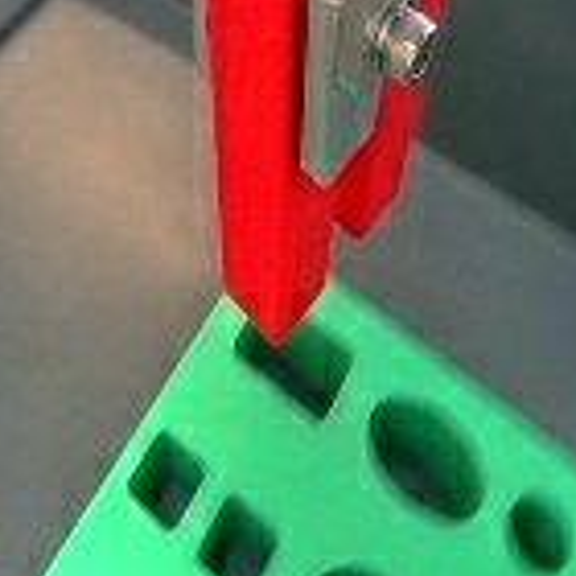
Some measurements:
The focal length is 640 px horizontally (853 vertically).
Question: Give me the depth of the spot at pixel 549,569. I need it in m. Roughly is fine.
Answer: That's 0.30 metres.

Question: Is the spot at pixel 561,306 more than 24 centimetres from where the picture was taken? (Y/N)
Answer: Y

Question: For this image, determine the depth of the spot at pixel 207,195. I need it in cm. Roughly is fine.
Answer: Looks like 41 centimetres.

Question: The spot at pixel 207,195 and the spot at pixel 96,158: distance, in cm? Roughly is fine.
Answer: That's roughly 8 centimetres.

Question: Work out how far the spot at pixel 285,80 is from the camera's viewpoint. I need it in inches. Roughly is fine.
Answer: The camera is 5 inches from the spot at pixel 285,80.

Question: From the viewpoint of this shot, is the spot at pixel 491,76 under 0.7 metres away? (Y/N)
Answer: Y

